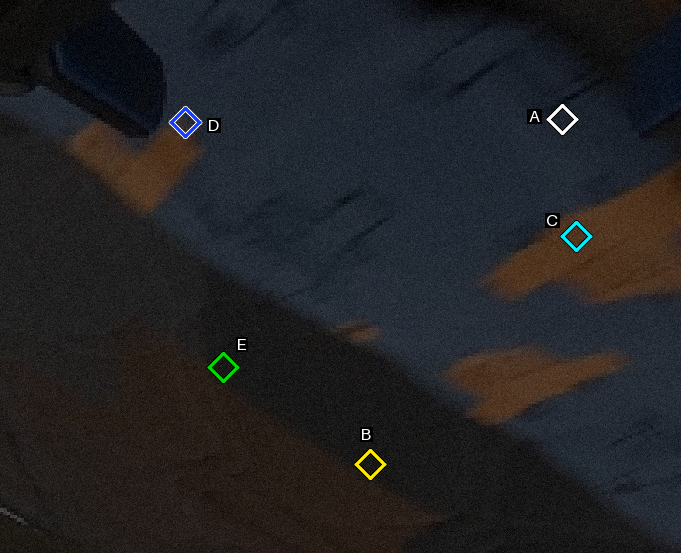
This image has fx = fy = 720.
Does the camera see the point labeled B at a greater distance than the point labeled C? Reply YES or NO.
YES
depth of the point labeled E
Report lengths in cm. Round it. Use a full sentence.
The camera is separated from the point labeled E by 37 cm.
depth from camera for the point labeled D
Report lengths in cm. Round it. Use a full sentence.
The range from the camera to the point labeled D is 21 cm.
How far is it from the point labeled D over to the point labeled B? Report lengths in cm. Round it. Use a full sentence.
The 3D distance between the point labeled D and the point labeled B comes to 26 cm.
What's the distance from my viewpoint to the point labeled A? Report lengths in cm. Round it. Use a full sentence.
Looking through the camera, the point labeled A is about 17 cm away.
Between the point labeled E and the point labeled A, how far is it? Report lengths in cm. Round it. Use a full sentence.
distance from the point labeled A to the point labeled E is roughly 24 cm
